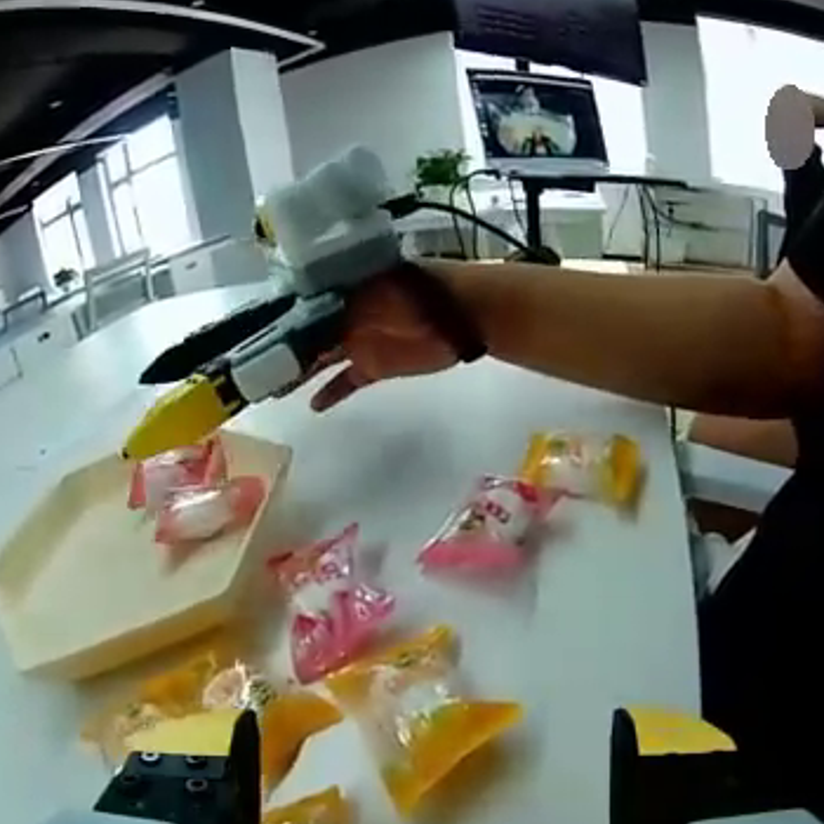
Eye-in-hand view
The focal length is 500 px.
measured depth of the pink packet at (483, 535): 21.8cm
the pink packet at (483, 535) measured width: 3.8cm
